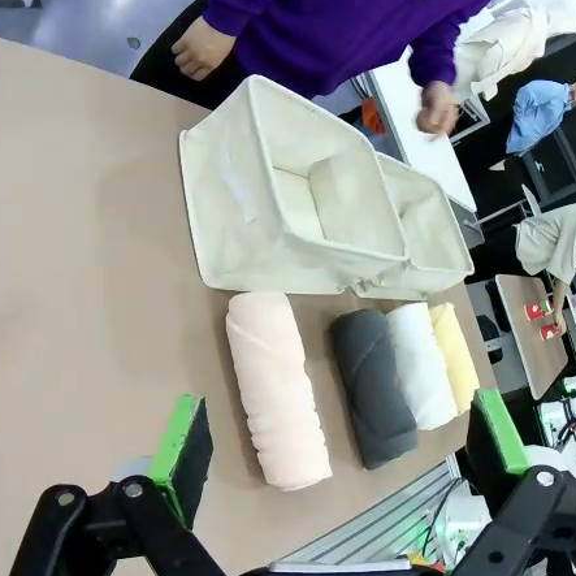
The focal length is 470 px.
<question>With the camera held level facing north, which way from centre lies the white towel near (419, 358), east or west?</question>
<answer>East</answer>
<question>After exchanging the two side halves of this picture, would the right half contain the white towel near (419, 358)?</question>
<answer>No</answer>
